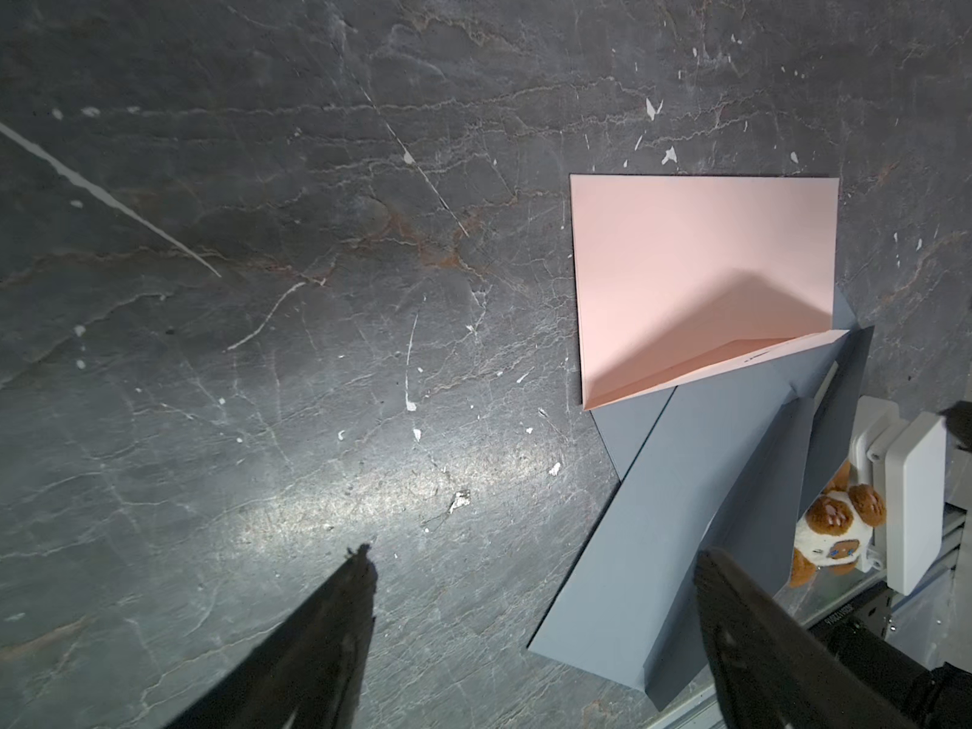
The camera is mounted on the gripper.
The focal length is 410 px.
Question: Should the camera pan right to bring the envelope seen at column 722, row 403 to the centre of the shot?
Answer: yes

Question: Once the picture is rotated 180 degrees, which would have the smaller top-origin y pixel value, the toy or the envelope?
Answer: the toy

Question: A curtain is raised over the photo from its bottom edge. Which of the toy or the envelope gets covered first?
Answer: the toy

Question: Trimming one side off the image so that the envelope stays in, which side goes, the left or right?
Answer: left

